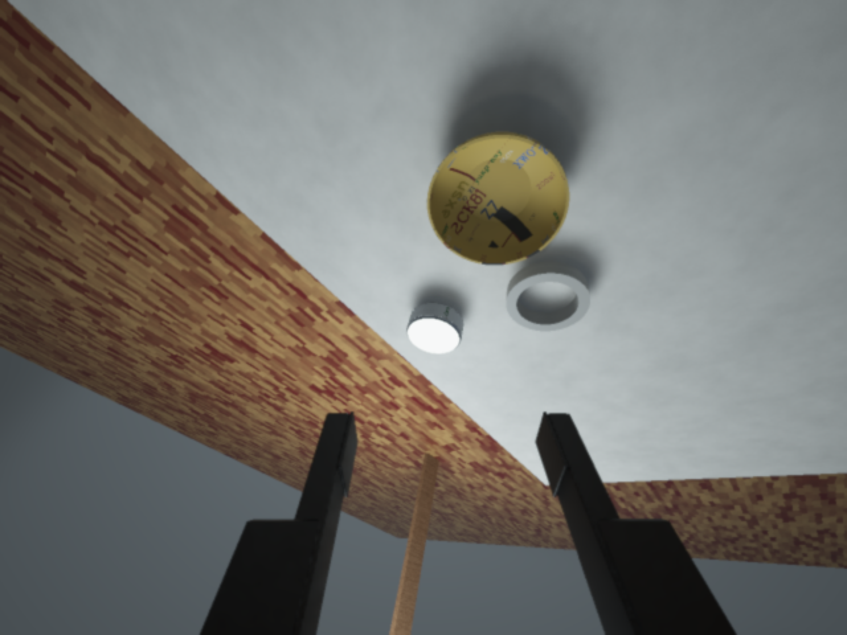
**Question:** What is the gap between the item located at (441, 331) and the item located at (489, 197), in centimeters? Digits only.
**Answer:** 11.6

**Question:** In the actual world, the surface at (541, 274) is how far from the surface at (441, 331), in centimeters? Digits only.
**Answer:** 16.5

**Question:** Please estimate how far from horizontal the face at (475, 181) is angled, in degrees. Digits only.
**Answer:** 0

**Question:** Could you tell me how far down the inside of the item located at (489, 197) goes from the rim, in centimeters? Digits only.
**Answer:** 3.7

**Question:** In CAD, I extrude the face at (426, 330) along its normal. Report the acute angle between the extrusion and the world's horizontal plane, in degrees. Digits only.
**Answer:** 90

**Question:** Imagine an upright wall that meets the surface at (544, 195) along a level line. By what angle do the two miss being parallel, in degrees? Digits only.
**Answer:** 57

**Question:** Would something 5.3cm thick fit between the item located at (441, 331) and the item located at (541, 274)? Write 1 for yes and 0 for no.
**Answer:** 1

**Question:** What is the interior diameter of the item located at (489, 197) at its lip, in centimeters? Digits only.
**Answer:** 13.3

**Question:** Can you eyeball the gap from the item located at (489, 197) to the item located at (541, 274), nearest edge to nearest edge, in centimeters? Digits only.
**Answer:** 4.0

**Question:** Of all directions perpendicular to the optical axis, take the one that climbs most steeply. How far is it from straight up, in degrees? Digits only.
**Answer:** 42

